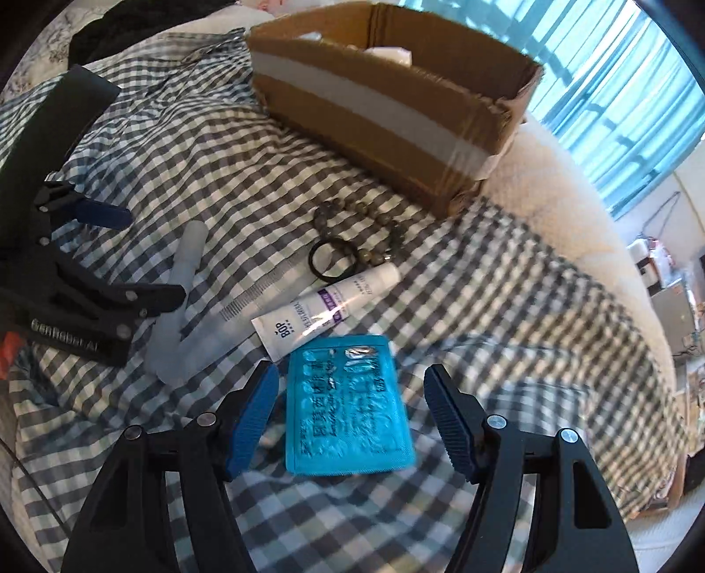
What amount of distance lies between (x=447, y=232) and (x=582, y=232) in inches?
7.28

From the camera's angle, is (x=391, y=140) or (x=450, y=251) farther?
(x=450, y=251)

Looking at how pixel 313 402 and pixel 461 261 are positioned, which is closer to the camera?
pixel 313 402

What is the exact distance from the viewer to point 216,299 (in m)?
0.183

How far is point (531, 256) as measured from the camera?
23.4 cm

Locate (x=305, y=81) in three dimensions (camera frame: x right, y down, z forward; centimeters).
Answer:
(-4.3, -19.6, 19.0)

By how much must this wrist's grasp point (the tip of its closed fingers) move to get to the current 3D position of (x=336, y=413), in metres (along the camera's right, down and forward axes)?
(-0.010, 0.028, 0.010)

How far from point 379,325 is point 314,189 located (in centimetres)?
13.8

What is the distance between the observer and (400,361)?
0.199 metres

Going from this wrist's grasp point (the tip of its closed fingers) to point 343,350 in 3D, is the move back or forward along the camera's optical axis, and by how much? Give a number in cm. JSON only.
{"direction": "forward", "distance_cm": 4.5}

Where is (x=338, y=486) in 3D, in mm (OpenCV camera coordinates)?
(-7, 98, 114)

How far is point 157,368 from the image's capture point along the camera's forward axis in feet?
0.493

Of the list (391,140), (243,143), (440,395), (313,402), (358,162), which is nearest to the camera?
(440,395)

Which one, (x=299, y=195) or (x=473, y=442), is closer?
(x=473, y=442)

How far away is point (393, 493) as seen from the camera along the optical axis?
4.31 inches

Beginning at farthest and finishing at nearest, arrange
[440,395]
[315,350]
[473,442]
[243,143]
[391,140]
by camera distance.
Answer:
[243,143] → [391,140] → [315,350] → [440,395] → [473,442]

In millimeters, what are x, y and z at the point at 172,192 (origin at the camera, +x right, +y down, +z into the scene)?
(-159, -91, 189)

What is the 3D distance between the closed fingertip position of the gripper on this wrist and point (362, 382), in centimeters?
3.2

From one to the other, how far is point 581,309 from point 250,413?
0.929 ft

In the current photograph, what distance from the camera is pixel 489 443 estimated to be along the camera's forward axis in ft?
0.217

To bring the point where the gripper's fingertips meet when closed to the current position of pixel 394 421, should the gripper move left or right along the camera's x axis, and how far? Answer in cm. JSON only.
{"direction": "right", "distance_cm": 2.2}

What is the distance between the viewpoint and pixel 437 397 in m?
0.096

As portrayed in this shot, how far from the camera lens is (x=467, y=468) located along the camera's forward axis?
0.064 metres

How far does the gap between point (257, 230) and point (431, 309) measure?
155 mm

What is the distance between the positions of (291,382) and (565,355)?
24.4cm

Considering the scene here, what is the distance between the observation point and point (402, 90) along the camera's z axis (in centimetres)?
15.1

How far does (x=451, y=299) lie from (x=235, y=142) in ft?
0.824
